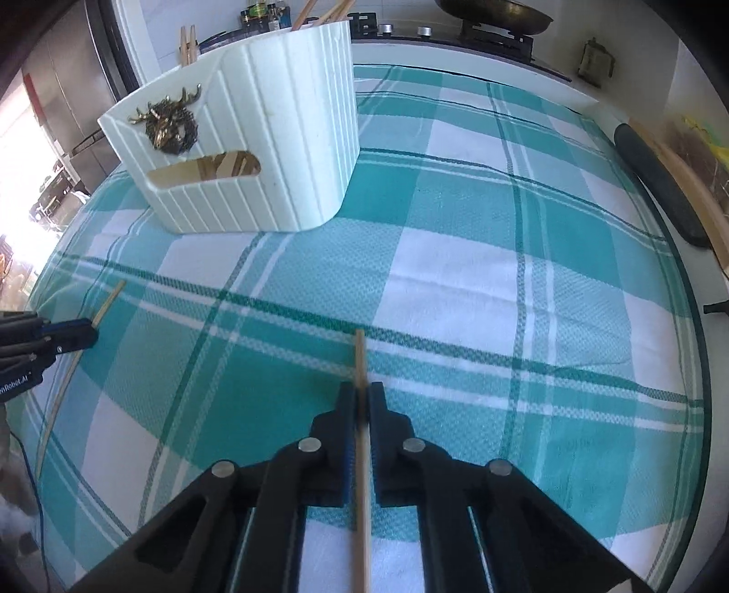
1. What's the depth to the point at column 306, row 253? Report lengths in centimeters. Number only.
16.5
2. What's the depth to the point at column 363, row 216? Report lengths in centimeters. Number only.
17.7
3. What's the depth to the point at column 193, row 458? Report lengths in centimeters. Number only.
11.1
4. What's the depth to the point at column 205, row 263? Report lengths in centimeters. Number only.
16.9
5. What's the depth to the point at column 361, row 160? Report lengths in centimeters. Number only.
20.9
